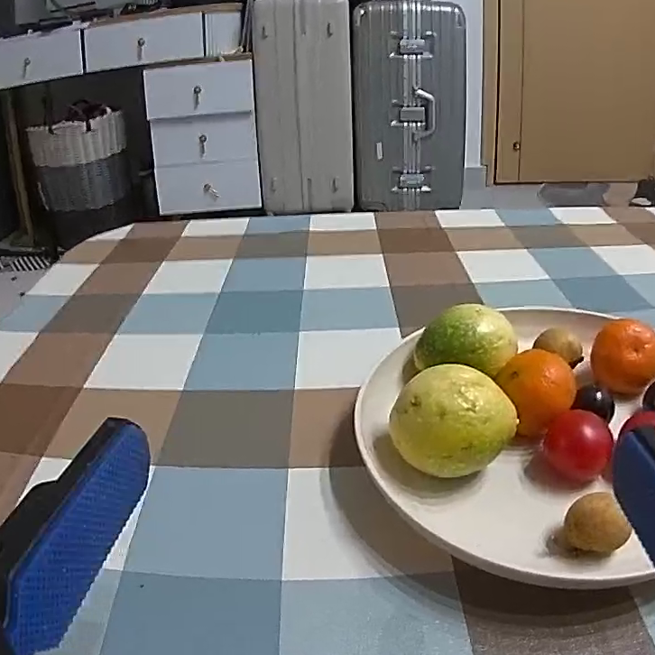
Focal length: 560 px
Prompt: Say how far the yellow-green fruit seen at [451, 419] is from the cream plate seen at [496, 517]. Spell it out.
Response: Five centimetres

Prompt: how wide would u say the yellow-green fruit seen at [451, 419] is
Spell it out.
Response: Five centimetres

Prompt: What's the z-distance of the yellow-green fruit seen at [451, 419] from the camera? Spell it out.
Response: Twenty-one centimetres

